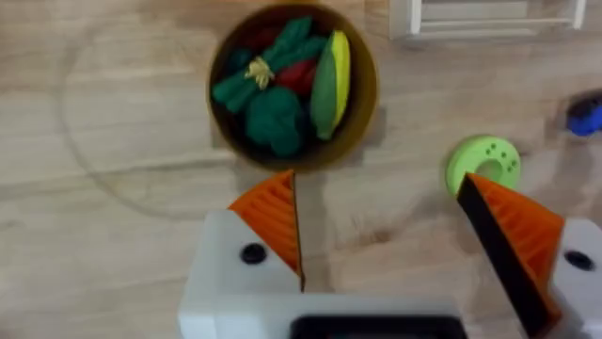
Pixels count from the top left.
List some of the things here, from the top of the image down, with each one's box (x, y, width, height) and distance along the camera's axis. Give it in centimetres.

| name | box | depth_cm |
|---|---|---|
| brown bowl | [207, 4, 172, 168] | 29.9 |
| red toy vegetable | [240, 26, 42, 27] | 31.8 |
| red toy vegetable | [275, 59, 42, 38] | 30.4 |
| blue toy | [567, 98, 35, 39] | 40.3 |
| green ring | [446, 136, 74, 59] | 39.9 |

